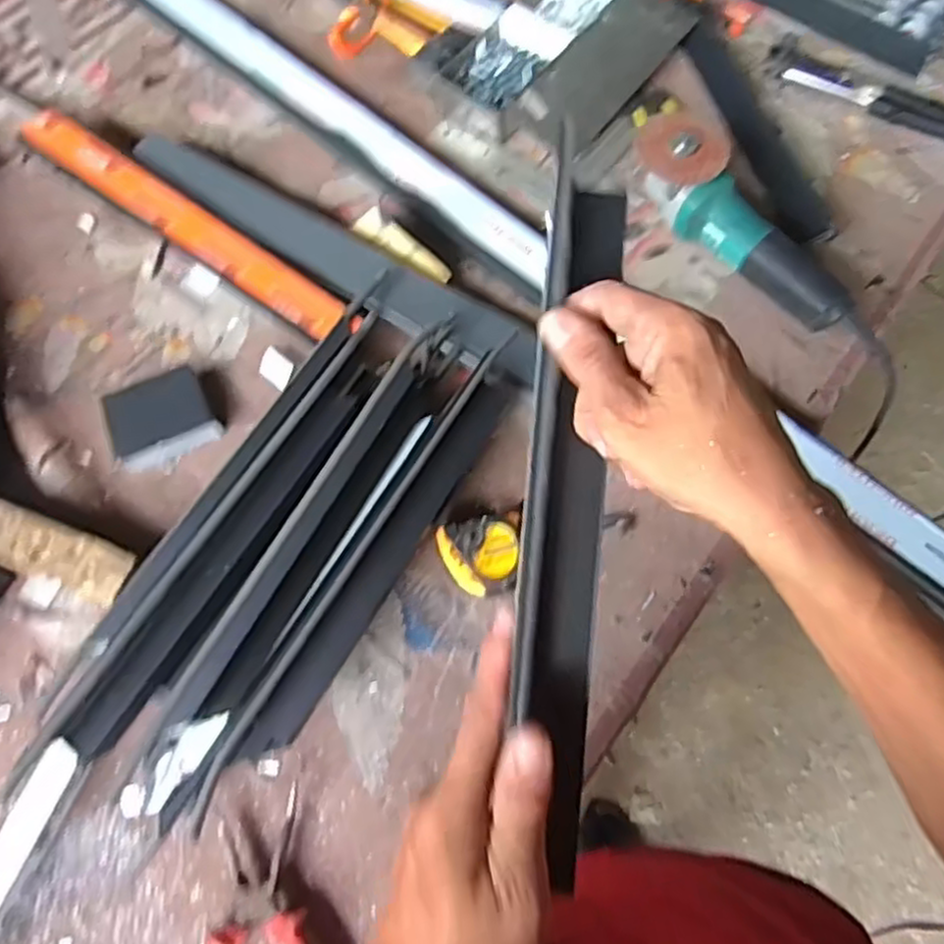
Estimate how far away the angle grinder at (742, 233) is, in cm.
78.1
